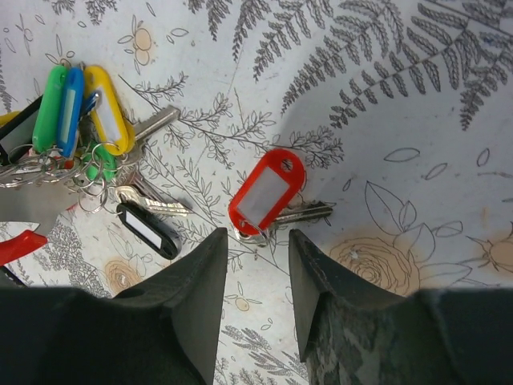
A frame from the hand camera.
Prompt: Suppose someone mistakenly exchanged the positions of the red tag at (276, 178) and the green tag at (45, 128). Would the red tag at (276, 178) end up on the right or left of the green tag at (45, 128) from this camera's view?
Response: Left.

Prompt: Shifting my gaze from the red tag at (276, 178) to the green tag at (45, 128) in this shot, do my eyes move right or left?
Response: Left.

Prompt: Suppose two grippers wait at opposite side edges of the image. Which one, left or right, has the longer reach to the blue tag at (74, 86)?
Response: Right.

Prompt: For a loop over y counting down from height-1 in top-left-origin pixel coordinates, which is reached first, the yellow tag at (106, 115) or the red tag at (276, 178)?
Response: The red tag.

